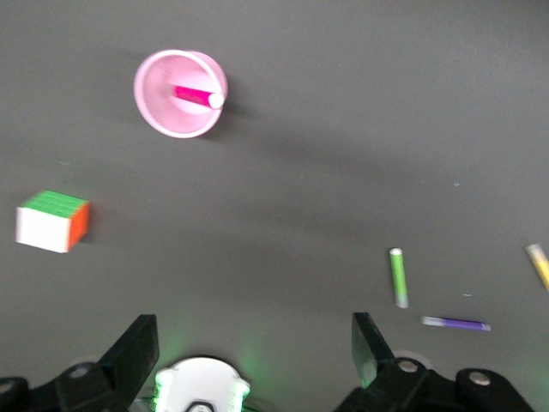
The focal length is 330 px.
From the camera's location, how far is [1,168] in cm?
47.8

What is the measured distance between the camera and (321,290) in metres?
0.607

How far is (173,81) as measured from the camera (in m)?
0.421

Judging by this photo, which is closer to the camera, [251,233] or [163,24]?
[163,24]

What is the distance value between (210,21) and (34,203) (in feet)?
1.129

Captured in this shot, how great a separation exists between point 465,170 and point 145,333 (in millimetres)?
519

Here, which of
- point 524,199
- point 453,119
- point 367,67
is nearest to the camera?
point 367,67

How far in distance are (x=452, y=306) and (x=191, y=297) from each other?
497 millimetres

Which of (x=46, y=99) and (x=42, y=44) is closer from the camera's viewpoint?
(x=42, y=44)

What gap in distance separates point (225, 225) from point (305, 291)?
0.196 meters

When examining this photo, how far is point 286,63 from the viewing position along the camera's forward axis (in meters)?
0.430

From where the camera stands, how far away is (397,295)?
0.610 metres

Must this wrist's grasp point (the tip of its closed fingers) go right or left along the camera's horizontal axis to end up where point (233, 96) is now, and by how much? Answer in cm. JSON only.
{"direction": "left", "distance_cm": 4.8}

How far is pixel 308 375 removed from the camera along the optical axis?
0.714m

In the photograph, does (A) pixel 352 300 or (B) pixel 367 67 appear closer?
(B) pixel 367 67

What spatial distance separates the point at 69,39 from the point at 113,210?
23.9 centimetres

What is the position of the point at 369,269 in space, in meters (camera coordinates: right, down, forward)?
(0.163, 0.105, 0.588)

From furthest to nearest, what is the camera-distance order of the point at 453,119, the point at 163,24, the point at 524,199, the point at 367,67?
the point at 524,199
the point at 453,119
the point at 367,67
the point at 163,24

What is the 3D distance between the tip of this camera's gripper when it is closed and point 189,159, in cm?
36.7

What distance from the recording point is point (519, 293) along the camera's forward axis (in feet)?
2.069

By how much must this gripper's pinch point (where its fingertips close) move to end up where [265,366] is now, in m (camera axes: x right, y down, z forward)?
(-0.014, 0.268, 0.531)

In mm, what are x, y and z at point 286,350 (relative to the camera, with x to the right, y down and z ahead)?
(20, 287, 675)

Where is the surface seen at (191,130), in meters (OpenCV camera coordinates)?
(-0.098, -0.092, 0.382)

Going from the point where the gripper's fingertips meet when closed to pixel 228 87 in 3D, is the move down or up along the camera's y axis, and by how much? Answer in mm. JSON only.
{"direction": "up", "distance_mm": 225}

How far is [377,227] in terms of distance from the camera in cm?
55.0

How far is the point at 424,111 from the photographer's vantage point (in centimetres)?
46.5

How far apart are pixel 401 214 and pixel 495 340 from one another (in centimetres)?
39.4
